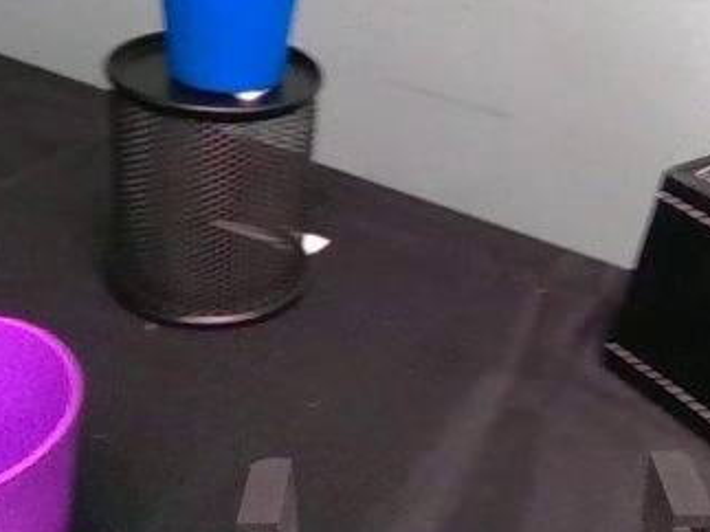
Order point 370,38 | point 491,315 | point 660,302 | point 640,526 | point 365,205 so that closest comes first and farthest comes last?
point 640,526 → point 660,302 → point 491,315 → point 365,205 → point 370,38

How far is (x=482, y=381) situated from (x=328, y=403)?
0.214 feet

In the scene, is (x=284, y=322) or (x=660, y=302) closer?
(x=660, y=302)

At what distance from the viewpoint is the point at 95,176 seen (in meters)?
0.458

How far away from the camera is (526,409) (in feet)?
1.114

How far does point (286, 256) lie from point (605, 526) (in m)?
0.163

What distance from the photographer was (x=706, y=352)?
323mm

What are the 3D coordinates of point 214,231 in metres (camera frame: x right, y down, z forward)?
(-0.054, -0.014, 0.339)

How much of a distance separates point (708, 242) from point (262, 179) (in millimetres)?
167

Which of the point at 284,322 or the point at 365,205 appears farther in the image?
the point at 365,205

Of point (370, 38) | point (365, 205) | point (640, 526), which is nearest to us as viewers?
point (640, 526)

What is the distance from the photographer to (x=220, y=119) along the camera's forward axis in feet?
1.020

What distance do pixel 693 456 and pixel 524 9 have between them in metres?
0.445

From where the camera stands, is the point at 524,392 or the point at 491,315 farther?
the point at 491,315

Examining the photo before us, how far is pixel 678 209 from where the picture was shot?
313 millimetres

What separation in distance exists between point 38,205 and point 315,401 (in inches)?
7.36

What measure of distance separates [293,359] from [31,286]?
11.7cm

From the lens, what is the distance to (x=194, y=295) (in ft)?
1.164

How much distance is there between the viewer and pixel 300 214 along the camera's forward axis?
0.367 m

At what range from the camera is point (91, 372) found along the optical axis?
0.332 meters

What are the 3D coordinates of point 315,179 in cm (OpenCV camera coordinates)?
(-2.2, -4.9, 48.3)

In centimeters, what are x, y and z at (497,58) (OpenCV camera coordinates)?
(11.9, -17.3, 70.5)

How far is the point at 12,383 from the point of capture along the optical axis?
230 mm
